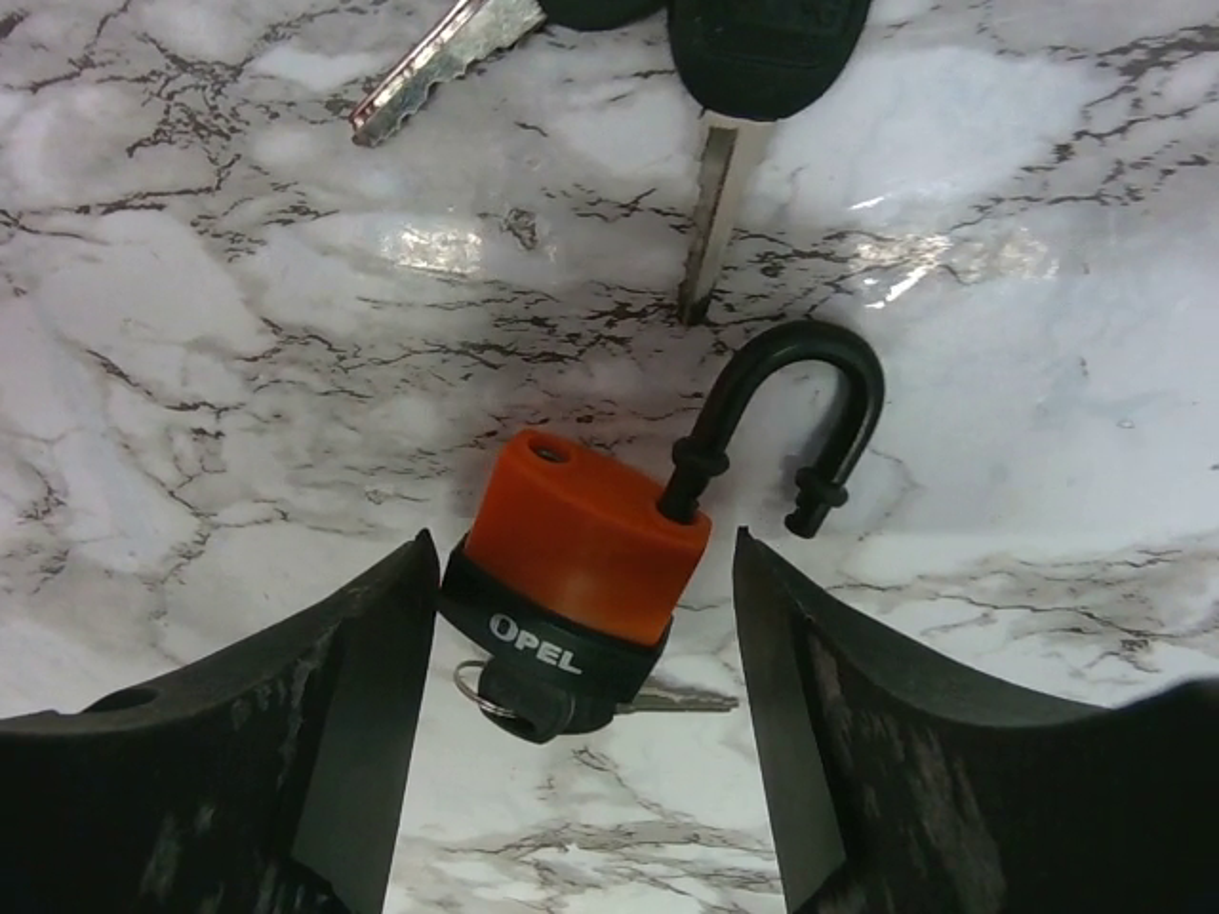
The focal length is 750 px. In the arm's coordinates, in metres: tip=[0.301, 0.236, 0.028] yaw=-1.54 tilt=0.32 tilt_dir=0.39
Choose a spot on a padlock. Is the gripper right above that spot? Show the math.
Padlock: pixel (568, 572)
Where the gripper would land: (584, 559)
Offset right in the picture ≈ -0.001 m
Offset up in the picture ≈ 0.006 m
Picture right, in the arm's axes = (cos(yaw), sin(yaw)) = (cos(-1.54), sin(-1.54)) = (0.031, -1.000)
Picture up, in the arm's axes = (-sin(yaw), cos(yaw)) = (1.000, 0.031)
Move = offset right × picture right + offset up × picture up = -0.001 × (0.031, -1.000) + 0.006 × (1.000, 0.031) = (0.006, 0.001) m
New position = tip + move = (0.301, 0.236) + (0.006, 0.001) = (0.307, 0.237) m
Distance to move = √(0.006² + 0.001²) = 0.006 m
Lined up (within 0.02 m)? 0.006 < 0.02, so yes
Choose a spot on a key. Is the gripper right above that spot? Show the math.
Key: pixel (755, 61)
Where the gripper would land: (584, 559)
Offset right in the picture ≈ 0.027 m
Offset up in the picture ≈ 0.088 m
Picture right, in the arm's axes = (cos(yaw), sin(yaw)) = (cos(-1.54), sin(-1.54)) = (0.031, -1.000)
Picture up, in the arm's axes = (-sin(yaw), cos(yaw)) = (1.000, 0.031)
Move = offset right × picture right + offset up × picture up = 0.027 × (0.031, -1.000) + 0.088 × (1.000, 0.031) = (0.089, -0.024) m
New position = tip + move = (0.301, 0.236) + (0.089, -0.024) = (0.390, 0.212) m
Distance to move = √(0.089² + (-0.024)²) = 0.092 m
Lined up (within 0.02 m)? 0.092 ≥ 0.02, so no
